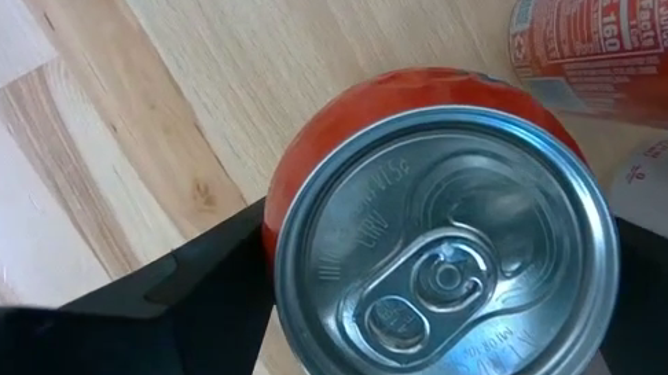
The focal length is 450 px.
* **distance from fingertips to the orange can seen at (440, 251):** 3 cm
